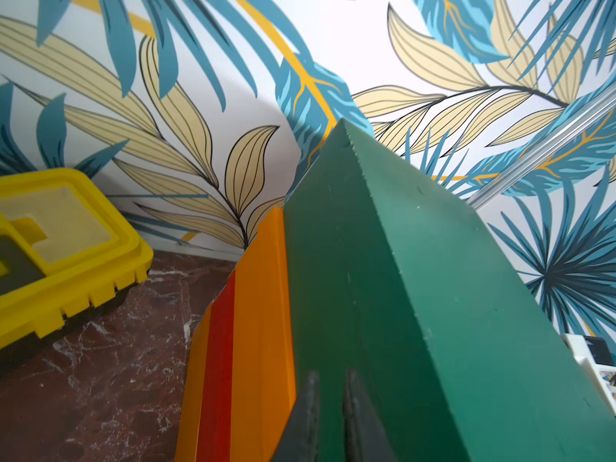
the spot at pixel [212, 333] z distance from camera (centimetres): 39.4
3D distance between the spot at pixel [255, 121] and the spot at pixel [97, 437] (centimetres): 49.0
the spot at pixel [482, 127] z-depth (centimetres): 56.2
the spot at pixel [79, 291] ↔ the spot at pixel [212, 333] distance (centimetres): 16.2
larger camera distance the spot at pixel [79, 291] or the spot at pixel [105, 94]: spot at pixel [105, 94]
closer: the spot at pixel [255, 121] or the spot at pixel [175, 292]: spot at pixel [255, 121]
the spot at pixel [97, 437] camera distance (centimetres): 38.3
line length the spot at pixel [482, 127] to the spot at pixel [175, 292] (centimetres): 75.0
